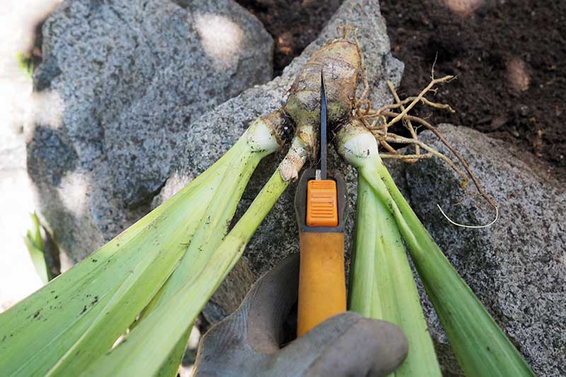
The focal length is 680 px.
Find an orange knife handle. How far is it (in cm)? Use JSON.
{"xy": [320, 279], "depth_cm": 31.5}
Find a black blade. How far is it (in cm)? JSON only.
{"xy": [322, 126], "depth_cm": 34.2}
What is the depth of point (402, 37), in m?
0.464
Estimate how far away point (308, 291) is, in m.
0.314
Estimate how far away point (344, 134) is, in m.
0.364
